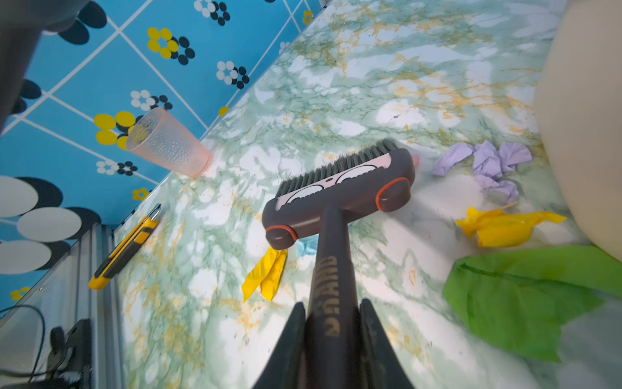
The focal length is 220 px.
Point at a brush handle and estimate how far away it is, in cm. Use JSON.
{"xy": [333, 322], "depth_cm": 8.0}
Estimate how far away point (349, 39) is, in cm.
39.0
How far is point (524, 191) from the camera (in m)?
0.19
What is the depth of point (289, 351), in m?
0.06
